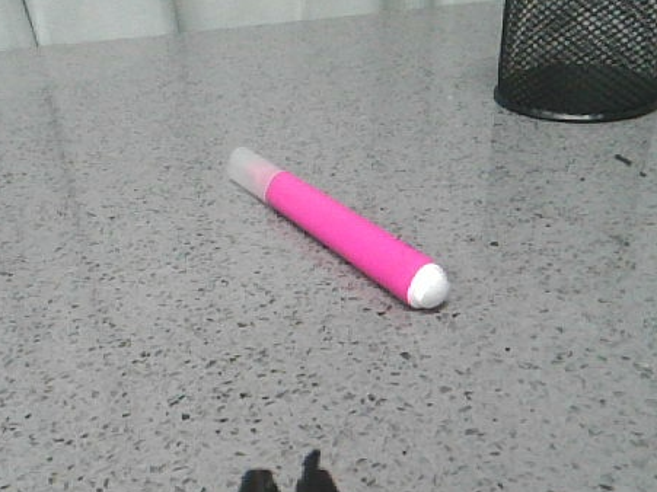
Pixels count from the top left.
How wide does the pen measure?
1.6 centimeters
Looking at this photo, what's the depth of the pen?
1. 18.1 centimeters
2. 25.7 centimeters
2.
